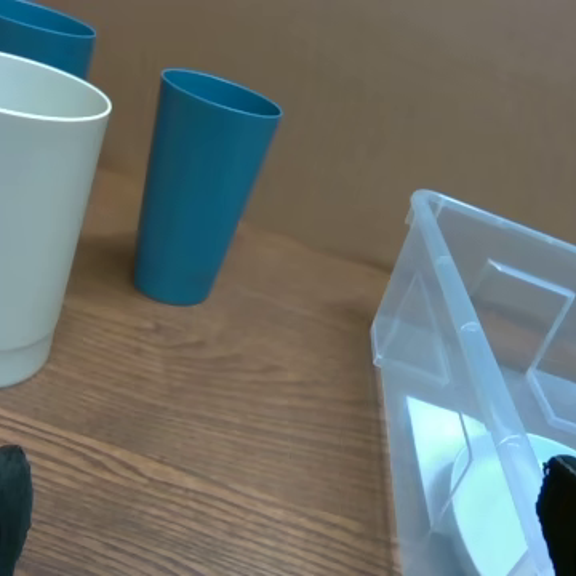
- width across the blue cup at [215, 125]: 7.4 centimeters
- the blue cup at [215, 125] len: 18.0 centimeters
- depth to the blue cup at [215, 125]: 33.9 centimeters
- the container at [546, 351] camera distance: 51.2 centimeters
